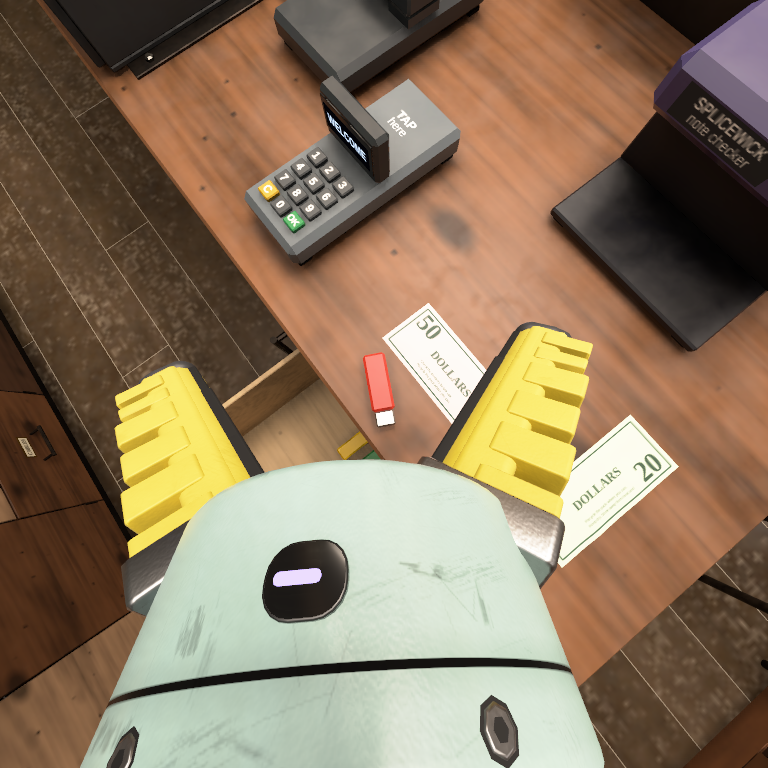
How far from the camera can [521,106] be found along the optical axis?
1.233ft

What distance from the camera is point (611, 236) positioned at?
0.33 metres

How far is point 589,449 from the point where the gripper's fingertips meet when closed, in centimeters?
29.9

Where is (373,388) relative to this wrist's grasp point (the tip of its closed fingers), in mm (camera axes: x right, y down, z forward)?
(-1, 8, 197)

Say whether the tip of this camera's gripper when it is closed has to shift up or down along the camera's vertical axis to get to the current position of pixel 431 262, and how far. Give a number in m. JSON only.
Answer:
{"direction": "up", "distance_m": 0.136}

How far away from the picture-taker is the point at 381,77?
1.282 feet

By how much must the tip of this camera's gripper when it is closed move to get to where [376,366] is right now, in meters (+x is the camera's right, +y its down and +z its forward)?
(0.002, -0.015, 0.200)

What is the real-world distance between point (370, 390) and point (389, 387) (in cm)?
2.0

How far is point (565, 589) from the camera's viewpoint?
0.29 meters

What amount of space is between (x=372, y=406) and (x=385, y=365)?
1.79 inches

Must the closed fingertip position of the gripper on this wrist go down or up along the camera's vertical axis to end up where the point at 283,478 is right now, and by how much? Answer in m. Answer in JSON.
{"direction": "down", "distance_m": 0.018}

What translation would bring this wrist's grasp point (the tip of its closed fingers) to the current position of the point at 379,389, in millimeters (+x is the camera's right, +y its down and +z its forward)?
(5, 9, 196)

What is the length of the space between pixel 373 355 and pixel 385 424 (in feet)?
0.24

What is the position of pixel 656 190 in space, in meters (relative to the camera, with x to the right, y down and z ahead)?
(0.302, -0.214, 0.334)

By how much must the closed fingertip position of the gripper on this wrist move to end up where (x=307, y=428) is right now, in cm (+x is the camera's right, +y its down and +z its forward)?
(-12.7, 8.3, 42.1)

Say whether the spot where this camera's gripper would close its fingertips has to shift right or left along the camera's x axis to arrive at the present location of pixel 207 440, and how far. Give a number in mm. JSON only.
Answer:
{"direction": "left", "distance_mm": 35}

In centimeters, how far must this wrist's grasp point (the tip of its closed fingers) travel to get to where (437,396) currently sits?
21.6

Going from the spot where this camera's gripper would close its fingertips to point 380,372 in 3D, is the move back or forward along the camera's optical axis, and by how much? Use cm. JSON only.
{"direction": "forward", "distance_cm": 19.9}

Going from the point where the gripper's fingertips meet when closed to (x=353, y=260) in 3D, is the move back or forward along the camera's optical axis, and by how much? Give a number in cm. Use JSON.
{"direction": "forward", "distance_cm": 23.4}

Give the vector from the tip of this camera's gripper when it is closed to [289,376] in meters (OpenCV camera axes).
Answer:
(-0.131, -0.007, 0.332)
